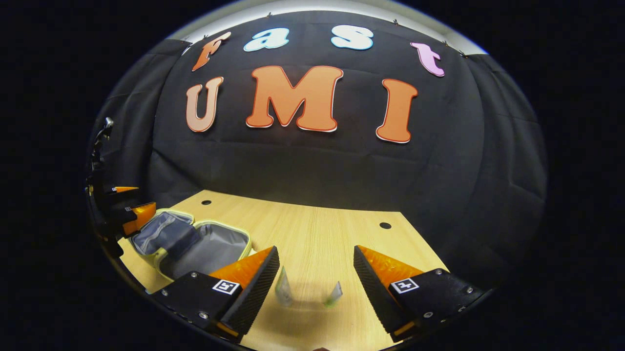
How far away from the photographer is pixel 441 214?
2.189ft

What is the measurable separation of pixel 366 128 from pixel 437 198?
573 mm

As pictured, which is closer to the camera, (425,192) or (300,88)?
(300,88)

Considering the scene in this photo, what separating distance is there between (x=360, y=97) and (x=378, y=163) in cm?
31.6

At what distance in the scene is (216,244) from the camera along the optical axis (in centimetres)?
38.9

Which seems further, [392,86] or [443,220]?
[443,220]

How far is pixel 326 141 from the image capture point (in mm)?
594

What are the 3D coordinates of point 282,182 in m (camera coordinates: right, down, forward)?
(-0.144, 0.010, 0.690)

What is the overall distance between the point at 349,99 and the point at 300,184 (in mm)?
452

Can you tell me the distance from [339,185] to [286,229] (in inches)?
12.23

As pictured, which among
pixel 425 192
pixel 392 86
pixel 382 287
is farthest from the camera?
pixel 425 192

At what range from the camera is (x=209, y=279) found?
0.207 feet

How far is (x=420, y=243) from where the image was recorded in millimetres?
468

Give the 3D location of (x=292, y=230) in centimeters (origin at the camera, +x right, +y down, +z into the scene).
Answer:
(-8.4, 21.4, 54.7)

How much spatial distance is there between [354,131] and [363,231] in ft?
1.475

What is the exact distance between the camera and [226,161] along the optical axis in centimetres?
65.9

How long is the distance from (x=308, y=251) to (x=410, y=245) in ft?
1.269

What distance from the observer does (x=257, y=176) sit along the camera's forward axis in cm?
68.7

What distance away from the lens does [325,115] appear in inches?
21.47

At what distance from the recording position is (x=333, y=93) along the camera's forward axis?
1.666 ft

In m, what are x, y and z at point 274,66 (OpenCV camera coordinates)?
(-0.169, -0.540, 0.472)

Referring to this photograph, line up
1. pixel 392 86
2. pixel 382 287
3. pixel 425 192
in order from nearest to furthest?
pixel 382 287 < pixel 392 86 < pixel 425 192

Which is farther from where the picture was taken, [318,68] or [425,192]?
[425,192]
